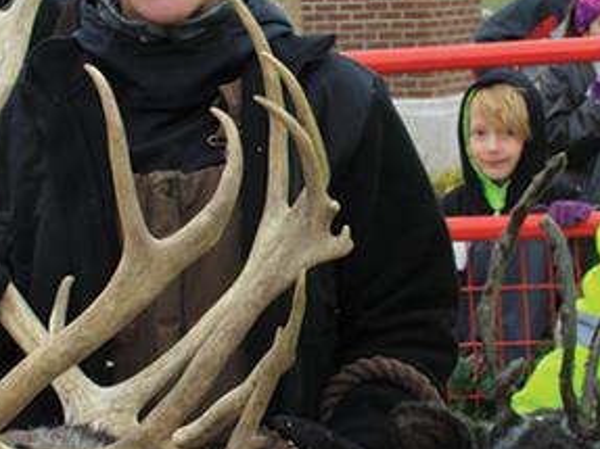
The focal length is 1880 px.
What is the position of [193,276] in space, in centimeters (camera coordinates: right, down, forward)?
(-18, 9, 322)

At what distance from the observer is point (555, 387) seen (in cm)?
314

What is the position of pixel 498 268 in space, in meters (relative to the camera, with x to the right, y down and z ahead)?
(0.34, 0.07, 3.20)

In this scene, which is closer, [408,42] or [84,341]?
[84,341]

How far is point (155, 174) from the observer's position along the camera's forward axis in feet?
10.4

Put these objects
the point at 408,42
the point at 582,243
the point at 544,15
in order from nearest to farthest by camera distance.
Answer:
the point at 582,243 → the point at 544,15 → the point at 408,42

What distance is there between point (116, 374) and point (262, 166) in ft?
1.53

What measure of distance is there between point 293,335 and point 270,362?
0.06 metres

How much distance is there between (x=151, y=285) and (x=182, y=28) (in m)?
0.49

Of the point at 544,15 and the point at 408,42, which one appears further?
the point at 408,42

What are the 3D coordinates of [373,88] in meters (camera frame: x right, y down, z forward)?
(0.13, -0.24, 3.29)

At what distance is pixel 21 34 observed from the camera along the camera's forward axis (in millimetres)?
3746

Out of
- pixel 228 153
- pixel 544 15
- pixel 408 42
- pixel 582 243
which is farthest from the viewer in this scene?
pixel 408 42

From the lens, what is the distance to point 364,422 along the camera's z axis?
3.20 meters

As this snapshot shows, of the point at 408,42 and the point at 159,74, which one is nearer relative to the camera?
the point at 159,74

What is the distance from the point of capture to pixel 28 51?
361 centimetres

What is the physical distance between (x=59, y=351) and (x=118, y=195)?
27 cm

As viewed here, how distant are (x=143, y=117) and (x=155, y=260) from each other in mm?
364

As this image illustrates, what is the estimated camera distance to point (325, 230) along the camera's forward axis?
3.03m

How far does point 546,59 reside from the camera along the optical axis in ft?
16.8

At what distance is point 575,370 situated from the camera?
10.2 feet

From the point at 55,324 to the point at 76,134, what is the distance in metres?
0.33

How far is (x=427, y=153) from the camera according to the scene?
15384 mm
